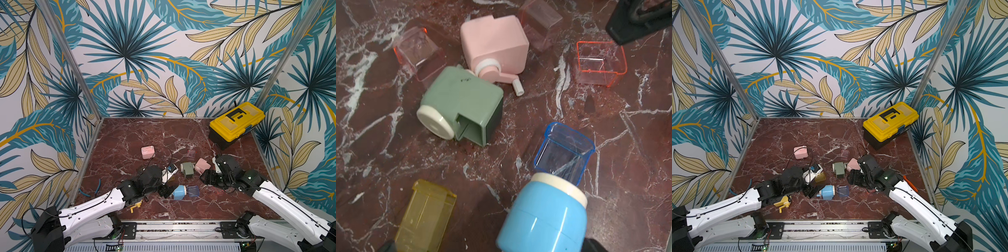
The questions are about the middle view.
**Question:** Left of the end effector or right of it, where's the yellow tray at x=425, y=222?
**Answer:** Left.

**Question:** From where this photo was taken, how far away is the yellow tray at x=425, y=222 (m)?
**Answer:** 0.190 metres.

